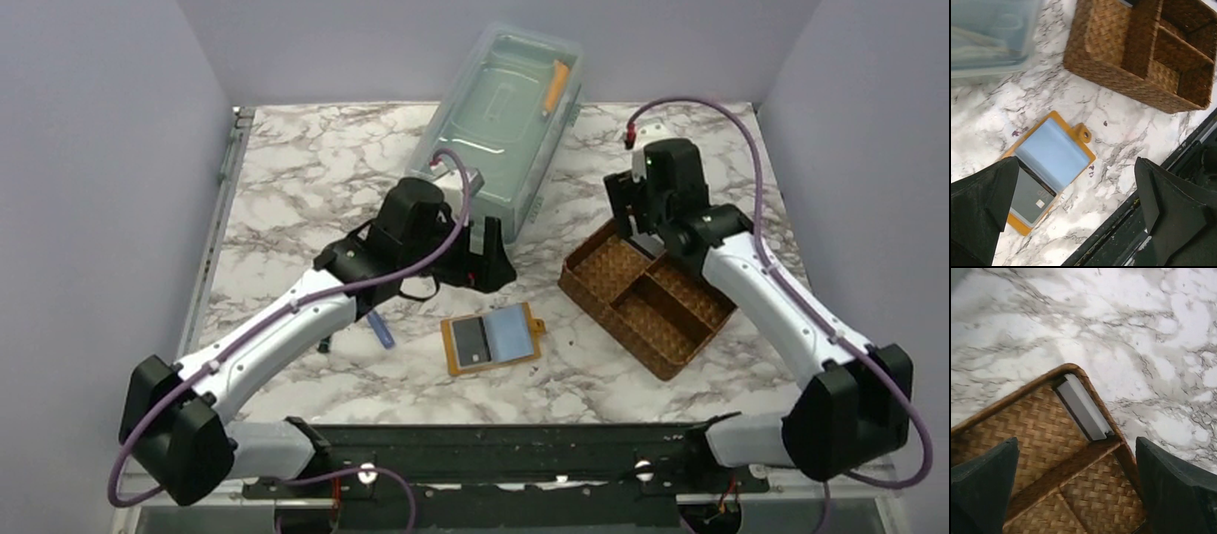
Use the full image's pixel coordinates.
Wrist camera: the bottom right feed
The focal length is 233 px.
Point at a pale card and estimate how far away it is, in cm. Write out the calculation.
Position in the image: (1084, 407)
Opposite edges: (1064, 381), (1103, 439)
Apparent span = sqrt((1103 - 1064)^2 + (439 - 381)^2) = 70 px
Actual span ≈ 8.7 cm
Distance from the camera = focal length * actual span / apparent span = 233 * 8.7 / 70 = 29.0 cm
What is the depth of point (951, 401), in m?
0.29
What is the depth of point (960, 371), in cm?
29.6
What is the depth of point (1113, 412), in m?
0.35
